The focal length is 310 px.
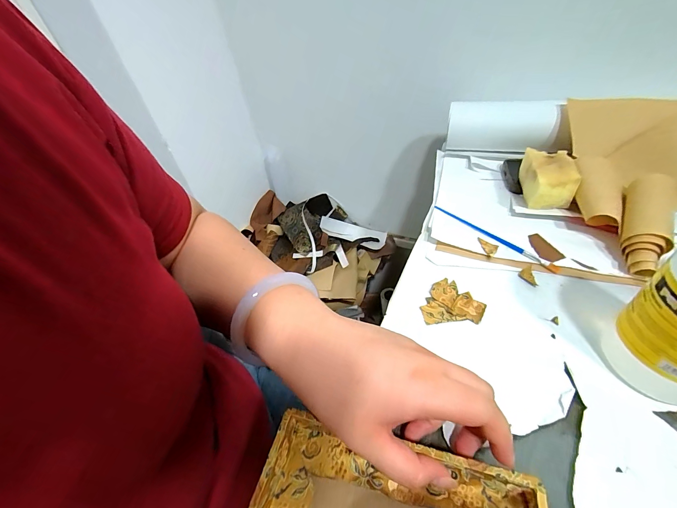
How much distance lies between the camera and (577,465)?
0.711ft

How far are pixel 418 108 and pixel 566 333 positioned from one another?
0.44 meters

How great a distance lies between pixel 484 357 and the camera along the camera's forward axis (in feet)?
0.91

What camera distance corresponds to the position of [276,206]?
2.983ft

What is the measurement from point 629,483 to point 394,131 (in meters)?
0.61

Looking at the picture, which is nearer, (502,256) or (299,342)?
(299,342)

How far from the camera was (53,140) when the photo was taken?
163mm

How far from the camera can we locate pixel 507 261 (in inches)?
13.64

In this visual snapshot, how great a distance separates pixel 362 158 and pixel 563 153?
448 millimetres

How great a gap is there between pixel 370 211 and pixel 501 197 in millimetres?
480

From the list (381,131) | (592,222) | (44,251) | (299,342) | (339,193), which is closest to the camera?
(44,251)

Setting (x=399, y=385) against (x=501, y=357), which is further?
(x=501, y=357)

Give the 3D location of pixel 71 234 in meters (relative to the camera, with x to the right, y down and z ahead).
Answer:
(-0.134, -0.010, 0.156)

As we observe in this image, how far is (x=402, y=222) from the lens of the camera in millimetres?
868

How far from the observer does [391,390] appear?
0.19 meters

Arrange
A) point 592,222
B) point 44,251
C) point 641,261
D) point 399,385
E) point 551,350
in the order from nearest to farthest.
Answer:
1. point 44,251
2. point 399,385
3. point 551,350
4. point 641,261
5. point 592,222

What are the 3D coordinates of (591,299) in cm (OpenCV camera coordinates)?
(24.6, 4.4, 30.4)

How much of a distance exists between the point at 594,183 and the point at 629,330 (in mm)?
230

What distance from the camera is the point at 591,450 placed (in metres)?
0.22

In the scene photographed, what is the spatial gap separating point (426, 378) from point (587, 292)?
23.2 cm

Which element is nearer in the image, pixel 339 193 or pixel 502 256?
pixel 502 256

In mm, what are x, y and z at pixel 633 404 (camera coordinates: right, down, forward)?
(226, 115, 238)

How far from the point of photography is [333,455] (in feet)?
0.77
